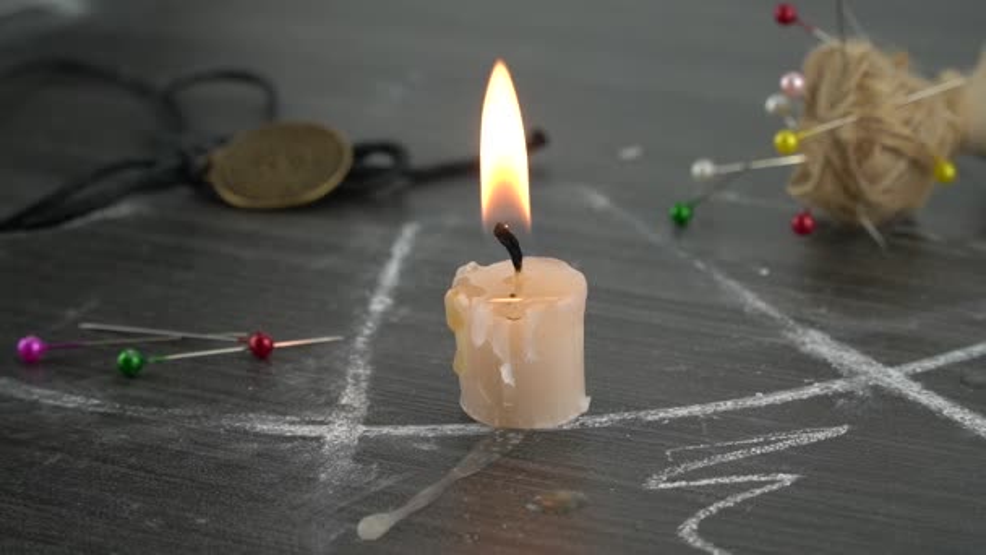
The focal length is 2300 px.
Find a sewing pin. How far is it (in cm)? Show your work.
Pixel: (253, 344)
Endpoints: (117, 364), (339, 336)
Apparent size = sqrt((339 - 117)^2 + (364 - 336)^2) = 224 px
Actual size: about 3.5 cm
Distance from the camera = focal length * actual size / apparent size = 2300 * 3.5 / 224 = 35.9 cm
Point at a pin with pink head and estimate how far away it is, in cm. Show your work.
Pixel: (41, 346)
Endpoints: (17, 349), (179, 338)
Apparent size = sqrt((179 - 17)^2 + (349 - 338)^2) = 162 px
Actual size: about 2.6 cm
Distance from the camera = focal length * actual size / apparent size = 2300 * 2.6 / 162 = 36.9 cm
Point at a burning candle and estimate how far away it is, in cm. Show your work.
Pixel: (516, 296)
Endpoints: (497, 62), (526, 425)
Apparent size = sqrt((526 - 497)^2 + (425 - 62)^2) = 364 px
Actual size: about 5.3 cm
Distance from the camera = focal length * actual size / apparent size = 2300 * 5.3 / 364 = 33.5 cm
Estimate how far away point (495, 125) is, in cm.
34.3
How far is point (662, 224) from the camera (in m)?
0.411
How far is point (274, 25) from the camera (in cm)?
54.1
